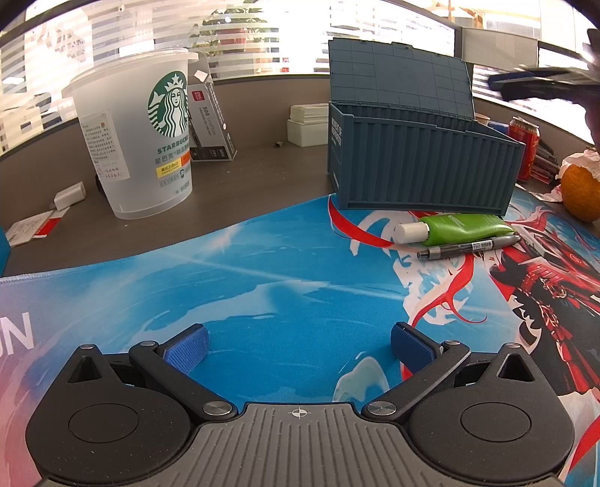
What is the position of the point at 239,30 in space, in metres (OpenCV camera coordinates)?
(-0.105, -0.391, 0.353)

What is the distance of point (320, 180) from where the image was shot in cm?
34.8

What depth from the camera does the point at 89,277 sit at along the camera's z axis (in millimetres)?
179

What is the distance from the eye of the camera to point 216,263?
213 mm

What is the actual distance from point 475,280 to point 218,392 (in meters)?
0.201

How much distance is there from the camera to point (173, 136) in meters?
0.257

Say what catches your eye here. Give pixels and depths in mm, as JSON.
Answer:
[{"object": "plastic cup", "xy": [135, 139], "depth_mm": 225}]

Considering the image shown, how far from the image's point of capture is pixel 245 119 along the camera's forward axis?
44.3 cm

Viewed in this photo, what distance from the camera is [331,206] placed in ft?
0.930

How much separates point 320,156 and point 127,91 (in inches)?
11.99

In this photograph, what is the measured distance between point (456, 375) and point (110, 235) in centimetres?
32.2

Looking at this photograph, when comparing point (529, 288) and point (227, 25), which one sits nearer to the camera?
point (529, 288)

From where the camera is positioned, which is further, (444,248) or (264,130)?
(264,130)

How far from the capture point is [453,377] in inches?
2.93

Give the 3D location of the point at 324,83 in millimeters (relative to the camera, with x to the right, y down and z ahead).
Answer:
(45, -341, 465)

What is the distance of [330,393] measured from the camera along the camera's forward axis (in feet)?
0.427

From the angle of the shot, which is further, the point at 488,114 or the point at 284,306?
the point at 488,114

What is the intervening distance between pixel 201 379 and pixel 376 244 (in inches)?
6.72
